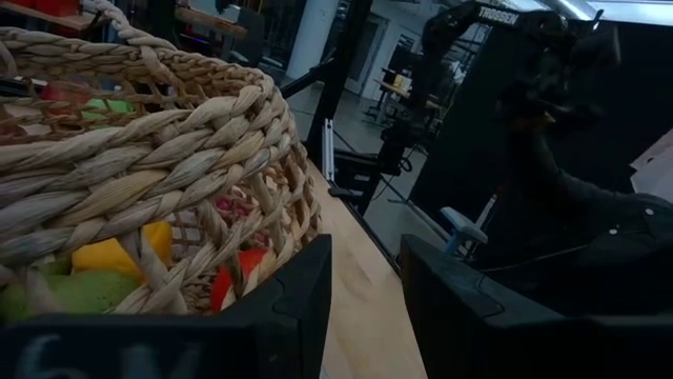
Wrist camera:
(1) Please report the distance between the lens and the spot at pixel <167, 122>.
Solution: 3.7 inches
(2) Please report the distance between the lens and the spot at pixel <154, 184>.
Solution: 3.5 inches
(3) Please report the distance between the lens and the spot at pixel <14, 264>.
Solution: 3.0 inches
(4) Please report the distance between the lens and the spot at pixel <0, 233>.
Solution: 3.0 inches
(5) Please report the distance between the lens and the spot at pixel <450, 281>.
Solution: 2.9 inches
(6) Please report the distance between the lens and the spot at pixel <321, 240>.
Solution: 3.9 inches
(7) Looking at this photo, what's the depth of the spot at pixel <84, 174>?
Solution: 3.1 inches
